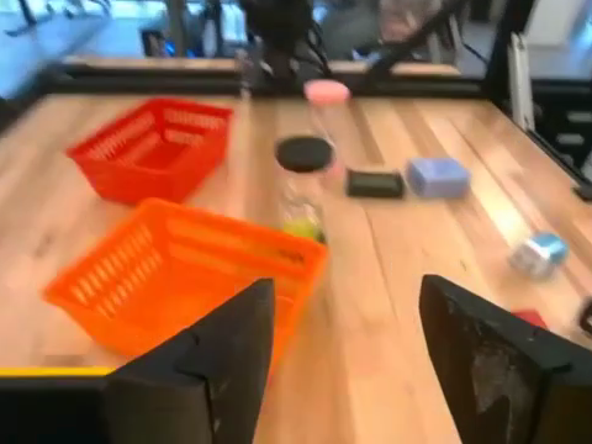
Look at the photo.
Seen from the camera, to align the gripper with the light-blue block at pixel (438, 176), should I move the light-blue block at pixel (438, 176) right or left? left
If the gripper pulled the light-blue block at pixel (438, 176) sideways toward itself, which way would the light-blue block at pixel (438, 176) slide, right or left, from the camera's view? left
